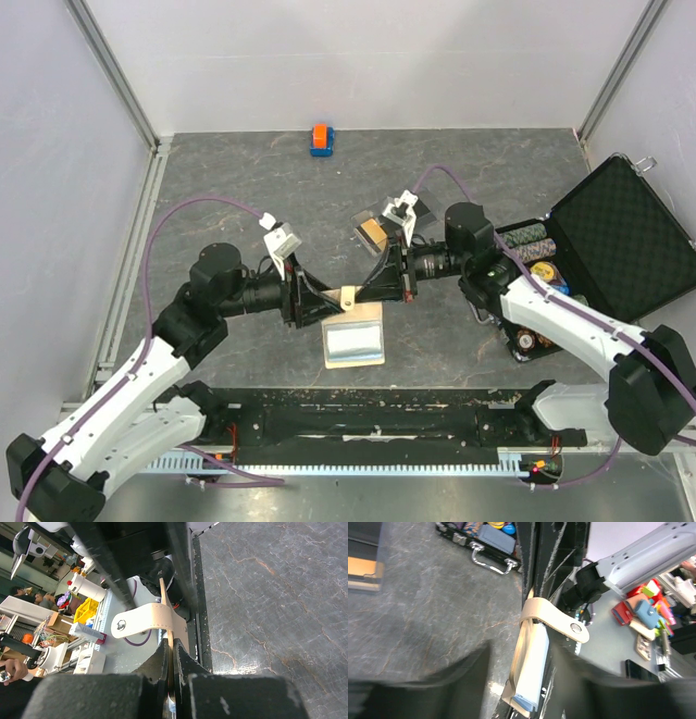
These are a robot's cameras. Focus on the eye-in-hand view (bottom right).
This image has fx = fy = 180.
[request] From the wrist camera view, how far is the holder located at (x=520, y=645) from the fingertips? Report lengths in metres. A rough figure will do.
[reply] 0.03 metres.
